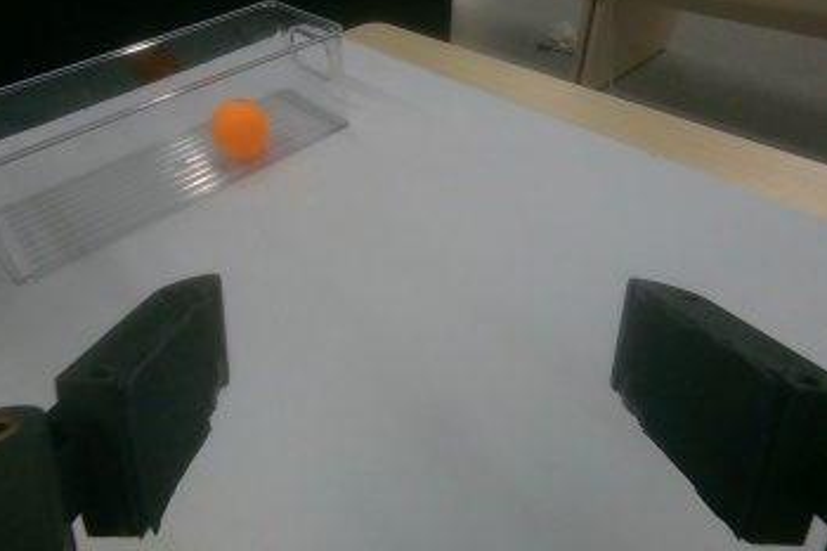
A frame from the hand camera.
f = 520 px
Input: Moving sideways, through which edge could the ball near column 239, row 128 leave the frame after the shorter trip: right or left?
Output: Left.
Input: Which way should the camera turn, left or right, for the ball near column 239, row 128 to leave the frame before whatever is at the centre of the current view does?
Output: Right.
